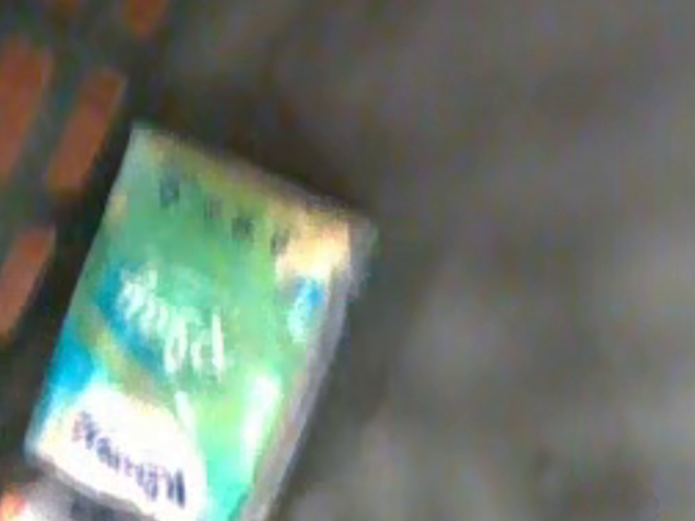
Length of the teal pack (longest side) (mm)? Approx. 74 millimeters.
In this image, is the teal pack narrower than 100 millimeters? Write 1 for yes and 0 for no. 1
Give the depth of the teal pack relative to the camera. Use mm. Approx. 173 millimeters.
